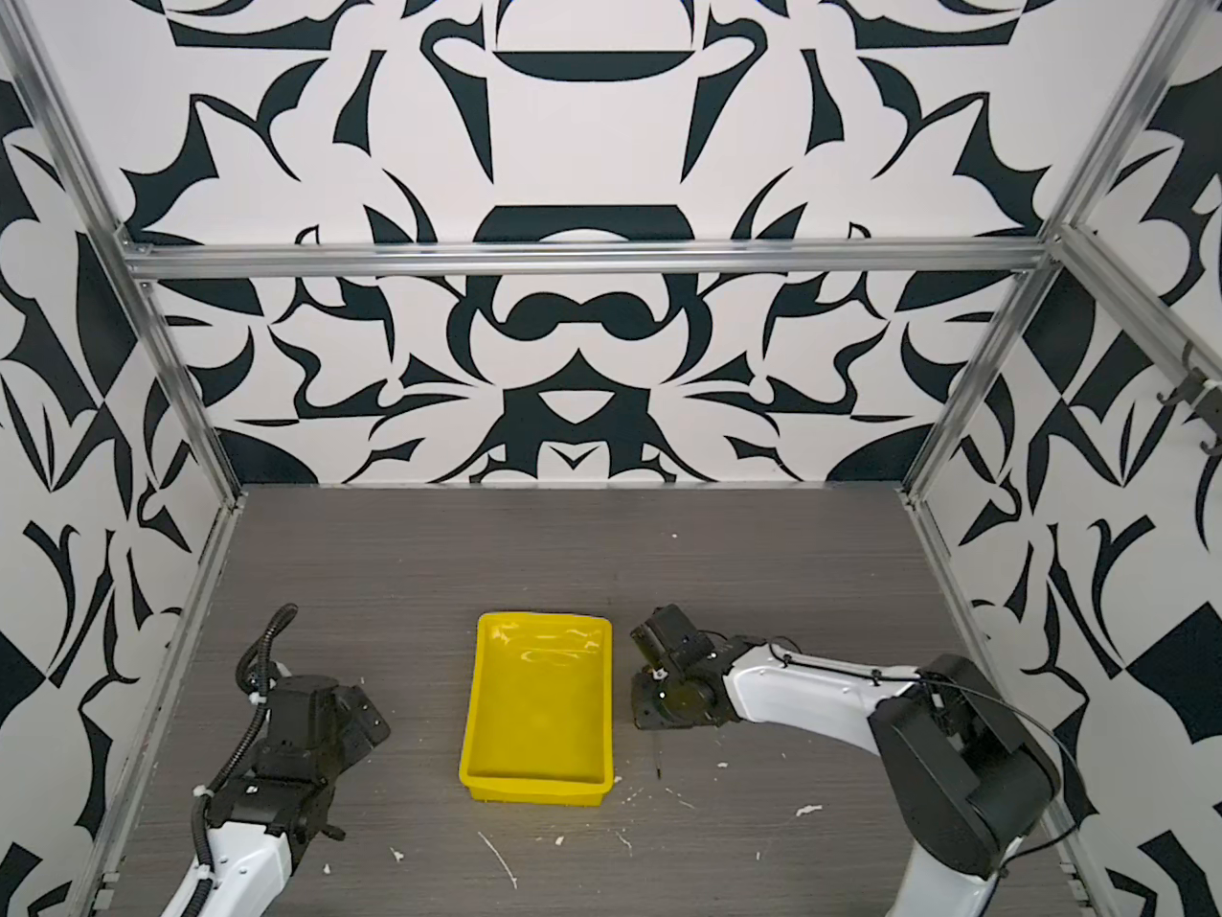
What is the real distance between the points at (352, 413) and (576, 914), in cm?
80.8
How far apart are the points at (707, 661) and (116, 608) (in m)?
0.770
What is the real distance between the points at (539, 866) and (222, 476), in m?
0.823
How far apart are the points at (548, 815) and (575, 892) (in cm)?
9.3
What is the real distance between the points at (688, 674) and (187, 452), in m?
0.899
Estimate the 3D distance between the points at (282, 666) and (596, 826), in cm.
41.4
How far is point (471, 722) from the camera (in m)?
0.883
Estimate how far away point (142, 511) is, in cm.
103.3
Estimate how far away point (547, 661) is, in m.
1.024
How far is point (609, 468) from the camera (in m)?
1.258
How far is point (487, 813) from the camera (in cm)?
88.7
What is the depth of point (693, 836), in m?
0.875
